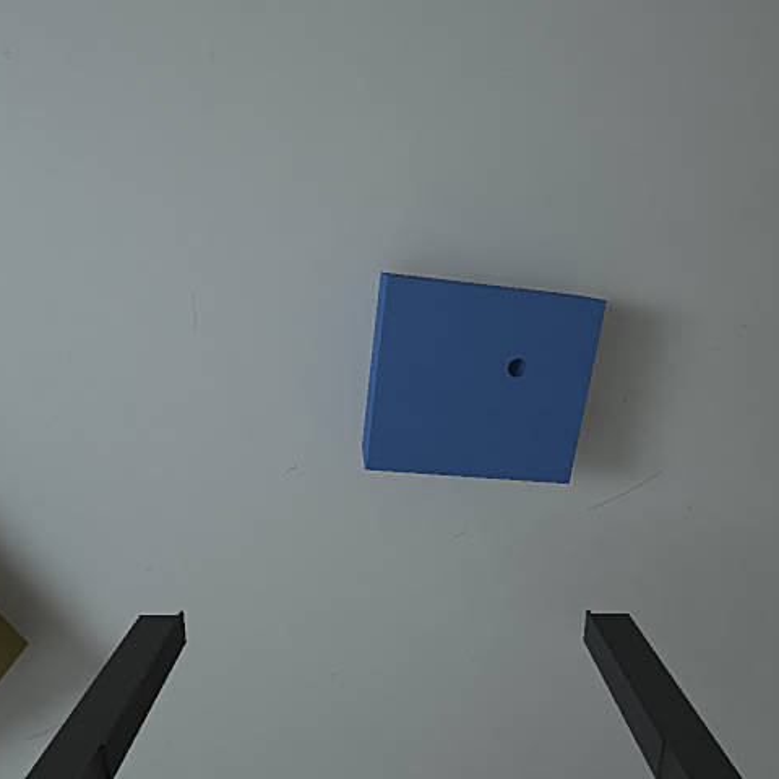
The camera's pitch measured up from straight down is 15°.
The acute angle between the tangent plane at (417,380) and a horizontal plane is 0°.
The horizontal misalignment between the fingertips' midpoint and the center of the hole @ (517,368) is 8 cm.
